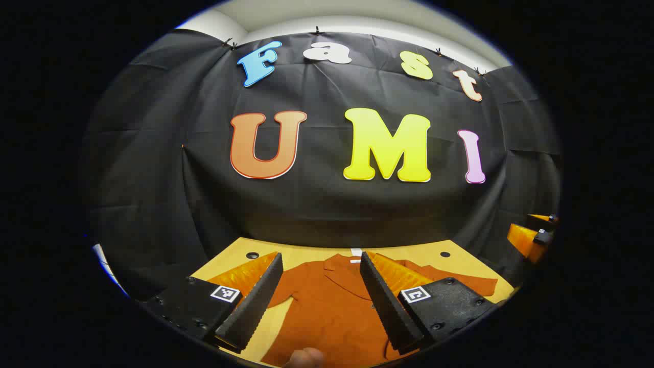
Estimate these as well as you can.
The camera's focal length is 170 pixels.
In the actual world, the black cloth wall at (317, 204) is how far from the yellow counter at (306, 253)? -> 23.2 cm
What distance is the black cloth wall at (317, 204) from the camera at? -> 57.6 cm
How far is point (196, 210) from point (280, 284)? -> 56.1 cm
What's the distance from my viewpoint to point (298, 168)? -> 56.5 cm
